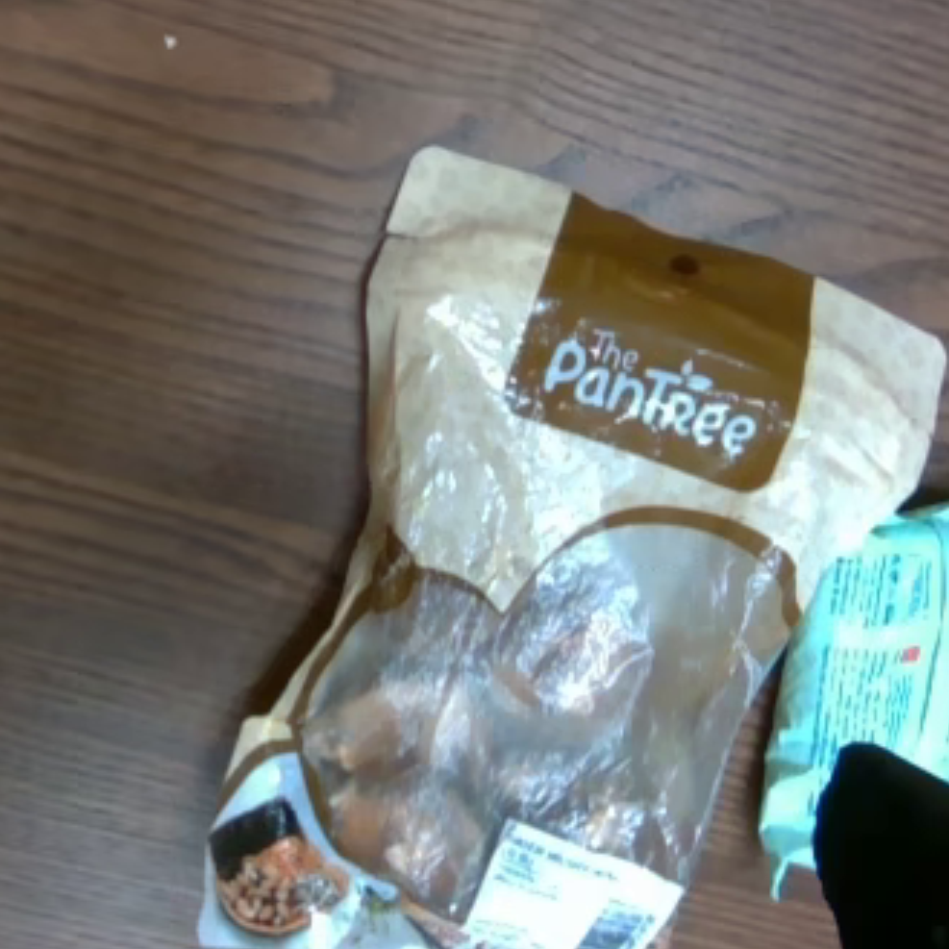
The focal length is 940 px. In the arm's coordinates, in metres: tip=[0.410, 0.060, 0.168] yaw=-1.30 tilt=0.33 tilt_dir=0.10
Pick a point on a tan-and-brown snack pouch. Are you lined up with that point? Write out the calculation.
Tan-and-brown snack pouch: at (653, 408)
Where the gripper would land: (318, 494)
Offset right in the image ≈ 0.082 m
Offset up in the image ≈ 0.028 m
Image right, in the arm's axes = (cos(yaw), sin(yaw)) = (cos(-1.30), sin(-1.30)) = (0.267, -0.964)
Image up, in the arm's axes = (-sin(yaw), cos(yaw)) = (0.964, 0.267)
Move = offset right · image right + offset up · image up = 0.082 · (0.267, -0.964) + 0.028 · (0.964, 0.267) = (0.049, -0.072) m
Goal = tip + move = (0.410, 0.060) + (0.049, -0.072) = (0.459, -0.012) m
Distance to move = √(0.049² + (-0.072)²) = 0.087 m
Lined up (within 0.02 m)? 0.087 ≥ 0.02, so no
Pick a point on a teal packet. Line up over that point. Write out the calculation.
Teal packet: at (927, 644)
Where the gripper would land: (318, 494)
Offset right in the image ≈ 0.165 m
Offset up in the image ≈ -0.037 m
Image right, in the arm's axes = (cos(yaw), sin(yaw)) = (cos(-1.30), sin(-1.30)) = (0.267, -0.964)
Image up, in the arm's axes = (-sin(yaw), cos(yaw)) = (0.964, 0.267)
Move = offset right · image right + offset up · image up = 0.165 · (0.267, -0.964) + (-0.037) · (0.964, 0.267) = (0.008, -0.169) m
Goal = tip + move = (0.410, 0.060) + (0.008, -0.169) = (0.418, -0.109) m
Distance to move = √(0.008² + (-0.169)²) = 0.169 m
Lined up already (within 0.02 m)? 0.169 ≥ 0.02, so no
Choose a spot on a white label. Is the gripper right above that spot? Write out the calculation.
White label: at (569, 904)
Where the gripper would land: (318, 494)
Offset right in the image ≈ 0.066 m
Offset up in the image ≈ -0.105 m
Image right, in the arm's axes = (cos(yaw), sin(yaw)) = (cos(-1.30), sin(-1.30)) = (0.267, -0.964)
Image up, in the arm's axes = (-sin(yaw), cos(yaw)) = (0.964, 0.267)
Move = offset right · image right + offset up · image up = 0.066 · (0.267, -0.964) + (-0.105) · (0.964, 0.267) = (-0.084, -0.092) m
Goal = tip + move = (0.410, 0.060) + (-0.084, -0.092) = (0.326, -0.032) m
Distance to move = √((-0.084)² + (-0.092)²) = 0.125 m
Lined up (within 0.02 m)? 0.125 ≥ 0.02, so no
